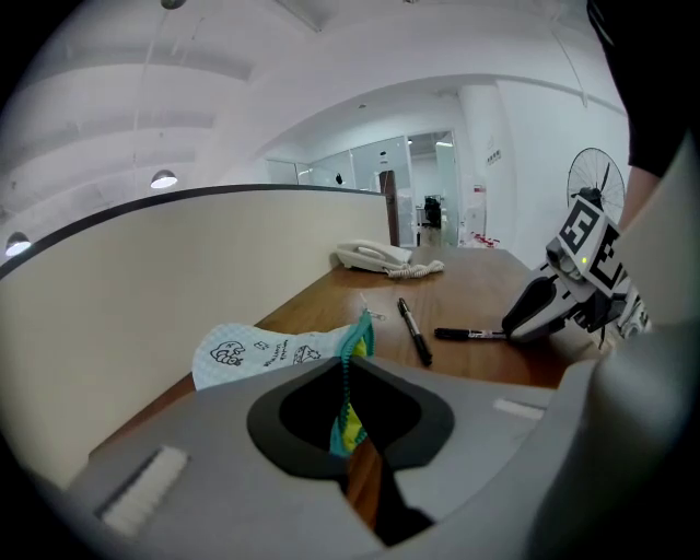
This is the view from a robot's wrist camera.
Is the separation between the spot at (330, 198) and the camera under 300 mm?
nope
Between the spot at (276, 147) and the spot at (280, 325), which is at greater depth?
the spot at (276, 147)
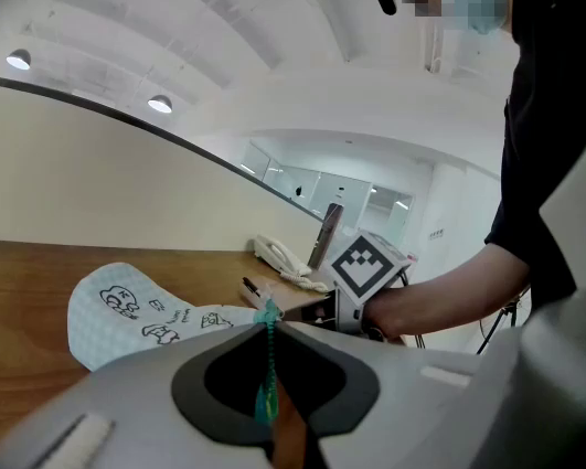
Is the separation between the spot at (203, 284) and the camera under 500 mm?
yep
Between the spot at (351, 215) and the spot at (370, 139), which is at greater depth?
the spot at (351, 215)
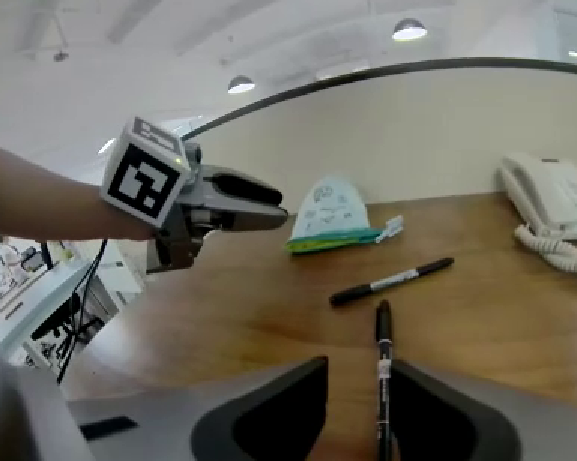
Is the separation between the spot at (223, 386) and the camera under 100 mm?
yep
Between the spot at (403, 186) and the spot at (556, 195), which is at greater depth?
the spot at (403, 186)
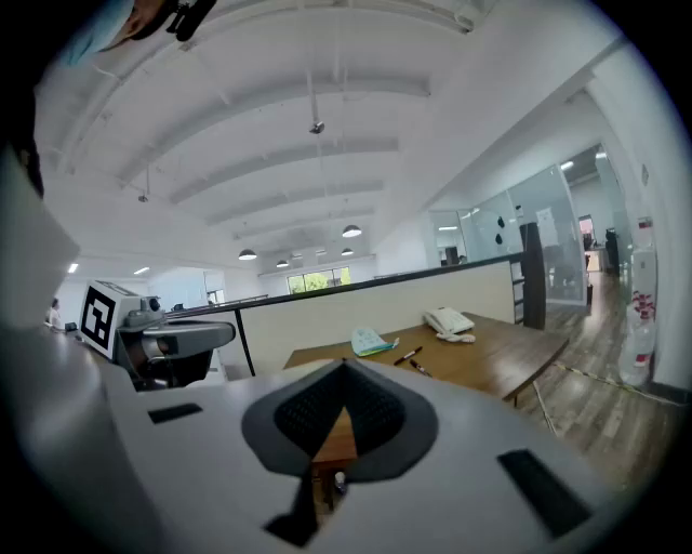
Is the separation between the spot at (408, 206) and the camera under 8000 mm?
yep
